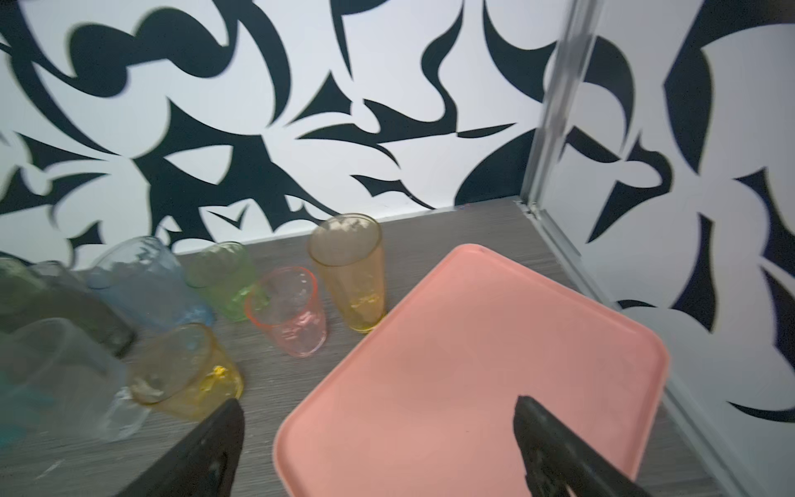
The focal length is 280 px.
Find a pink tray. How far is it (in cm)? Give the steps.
Position in the image: (404, 423)
Edge pixels: (333, 370), (666, 370)
Size in the image = 666 - 333 = 333 px
Actual size ≈ 36.9 cm
Depth = focal length * actual size / size in the image = 280 * 36.9 / 333 = 31.0 cm
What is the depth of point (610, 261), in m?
0.409
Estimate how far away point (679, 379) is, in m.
0.319
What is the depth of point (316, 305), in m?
0.334
